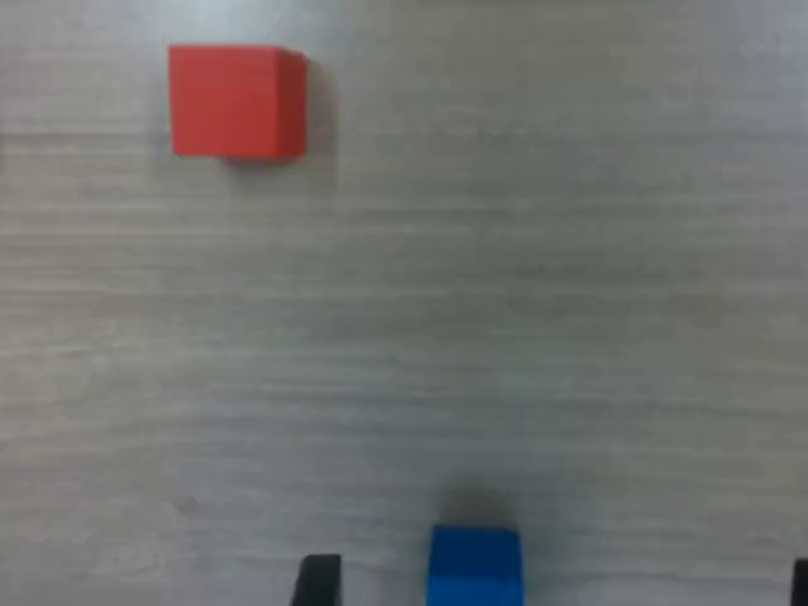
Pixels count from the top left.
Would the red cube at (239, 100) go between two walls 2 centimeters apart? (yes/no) no
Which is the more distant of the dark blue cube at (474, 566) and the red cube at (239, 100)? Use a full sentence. As for the dark blue cube at (474, 566) and the red cube at (239, 100), the farther away is the dark blue cube.
